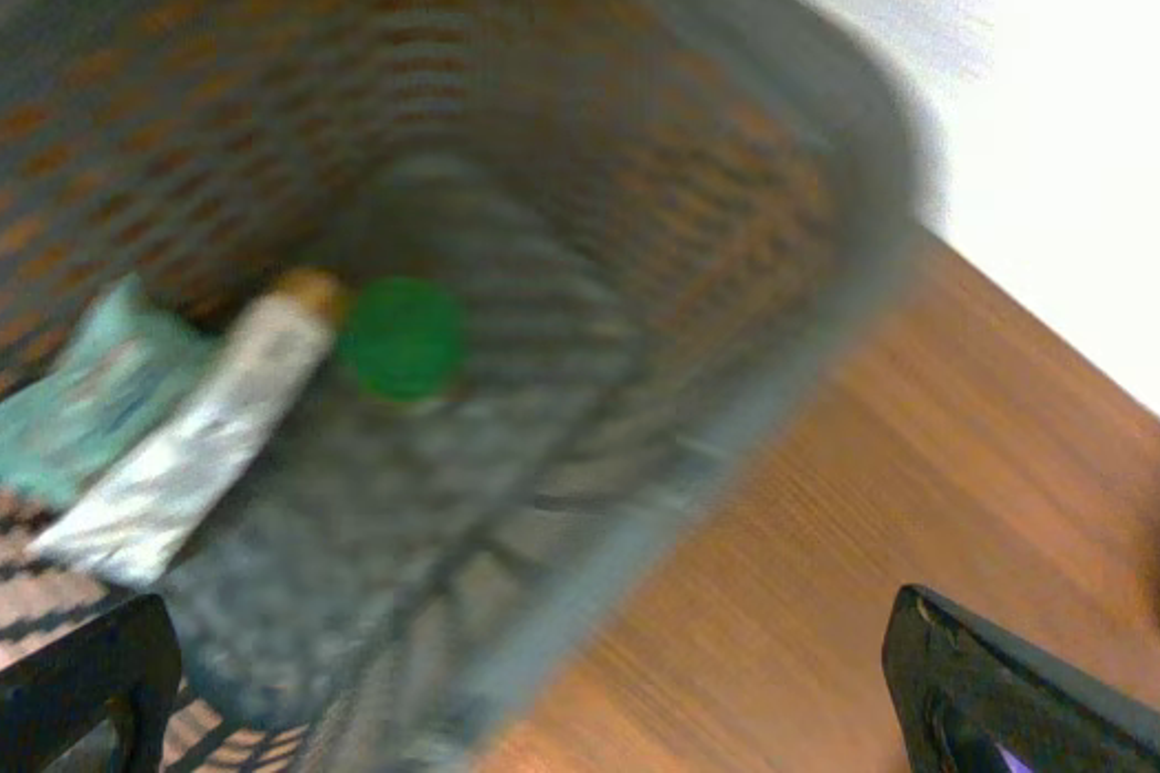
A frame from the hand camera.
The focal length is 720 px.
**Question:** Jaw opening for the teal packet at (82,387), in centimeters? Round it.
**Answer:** The span of the teal packet at (82,387) from edge to edge is 6 centimeters.

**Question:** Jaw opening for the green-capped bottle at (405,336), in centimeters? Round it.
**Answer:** The span of the green-capped bottle at (405,336) from edge to edge is 7 centimeters.

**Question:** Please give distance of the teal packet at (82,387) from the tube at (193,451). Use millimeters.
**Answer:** distance from the teal packet at (82,387) to the tube at (193,451) is roughly 65 millimeters

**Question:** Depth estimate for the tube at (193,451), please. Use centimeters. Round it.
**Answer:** The tube at (193,451) lies at roughly 40 centimeters from the camera.

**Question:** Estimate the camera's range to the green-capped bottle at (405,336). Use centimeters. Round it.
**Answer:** The range from the camera to the green-capped bottle at (405,336) is 40 centimeters.

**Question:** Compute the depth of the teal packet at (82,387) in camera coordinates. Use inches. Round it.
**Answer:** The z-distance from the camera to the teal packet at (82,387) is 15 inches.

